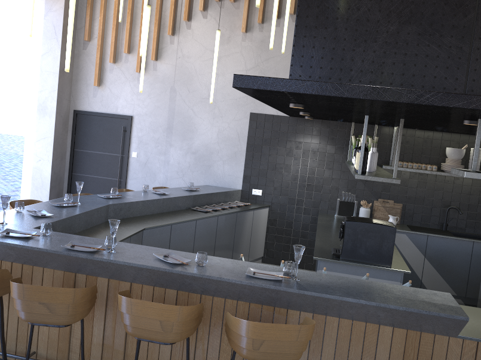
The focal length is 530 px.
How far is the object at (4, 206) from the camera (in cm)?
423.4
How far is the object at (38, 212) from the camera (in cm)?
475.5
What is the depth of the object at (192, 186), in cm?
759.6
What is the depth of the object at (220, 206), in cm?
734.8
